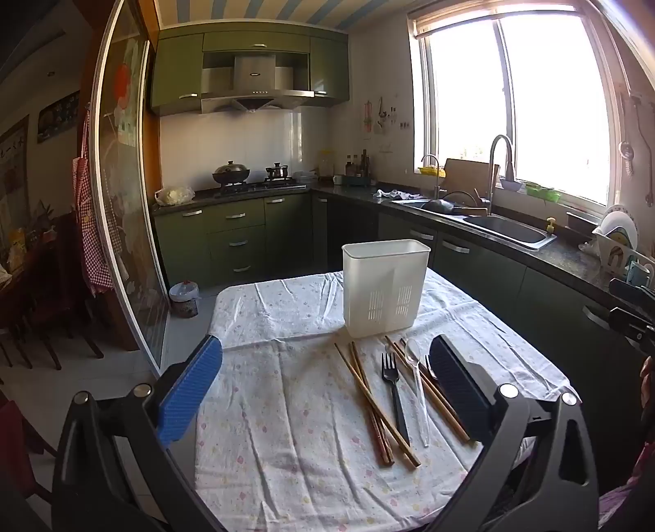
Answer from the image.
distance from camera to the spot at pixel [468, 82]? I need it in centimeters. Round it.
~111cm

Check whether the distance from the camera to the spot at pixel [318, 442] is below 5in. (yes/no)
No

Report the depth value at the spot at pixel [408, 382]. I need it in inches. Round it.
~13in

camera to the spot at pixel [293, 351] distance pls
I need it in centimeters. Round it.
~41cm

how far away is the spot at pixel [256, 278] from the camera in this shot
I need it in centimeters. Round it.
~210cm

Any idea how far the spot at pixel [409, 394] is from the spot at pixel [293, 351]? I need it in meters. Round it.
~0.20m

